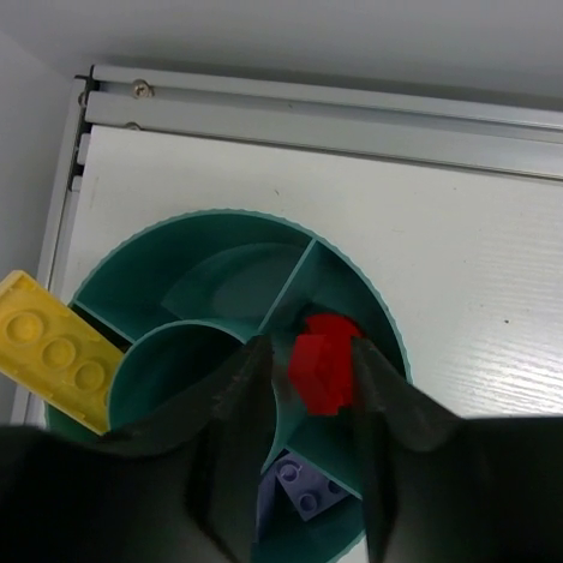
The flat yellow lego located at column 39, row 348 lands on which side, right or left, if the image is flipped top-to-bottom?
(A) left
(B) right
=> (A) left
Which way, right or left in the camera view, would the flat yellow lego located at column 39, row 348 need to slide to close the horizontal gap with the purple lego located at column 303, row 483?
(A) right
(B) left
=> (A) right
